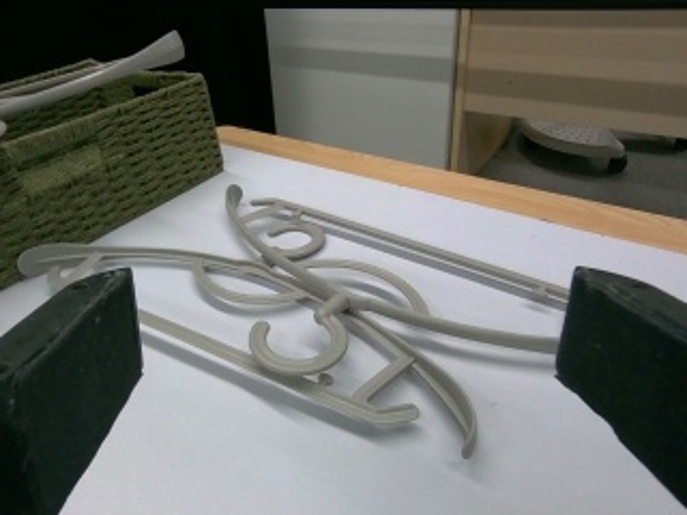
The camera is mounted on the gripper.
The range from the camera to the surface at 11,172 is 38.8 cm.
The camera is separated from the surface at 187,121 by 52.3 cm.
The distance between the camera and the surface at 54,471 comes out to 6.1 cm.
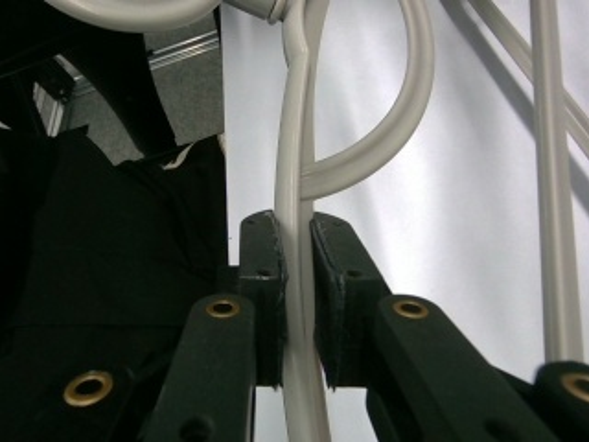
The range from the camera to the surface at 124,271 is 30.5 cm.
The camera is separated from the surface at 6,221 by 28.4 cm.
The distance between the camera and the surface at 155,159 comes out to 47.1 cm.
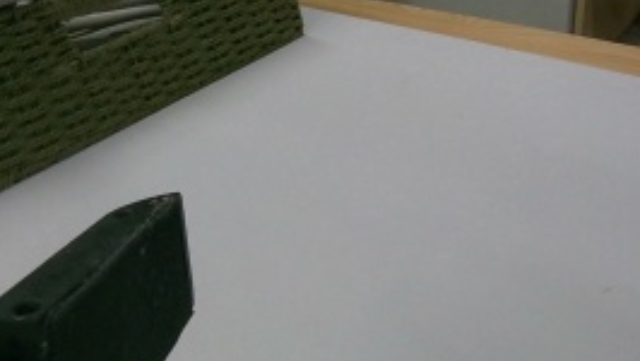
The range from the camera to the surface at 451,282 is 27.7 cm.
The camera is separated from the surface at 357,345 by 25.9 cm.
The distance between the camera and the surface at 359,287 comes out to 28.8 cm.
